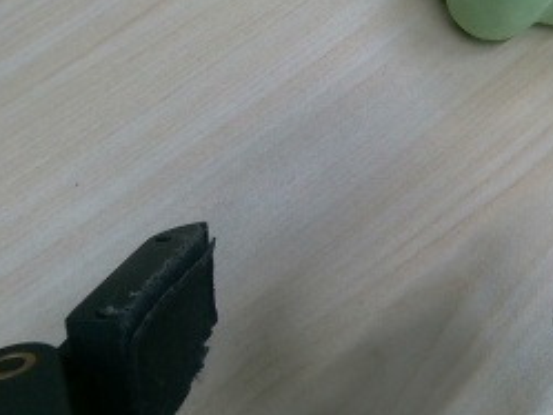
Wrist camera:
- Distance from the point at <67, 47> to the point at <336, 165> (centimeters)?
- Approximately 9 centimeters.
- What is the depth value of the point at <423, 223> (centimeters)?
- Approximately 13 centimeters.
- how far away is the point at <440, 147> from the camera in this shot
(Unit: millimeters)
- Approximately 132 millimeters.
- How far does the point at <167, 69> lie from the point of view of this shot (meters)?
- Approximately 0.15 meters.
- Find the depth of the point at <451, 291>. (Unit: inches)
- Approximately 5 inches.
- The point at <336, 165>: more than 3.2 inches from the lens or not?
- Yes.
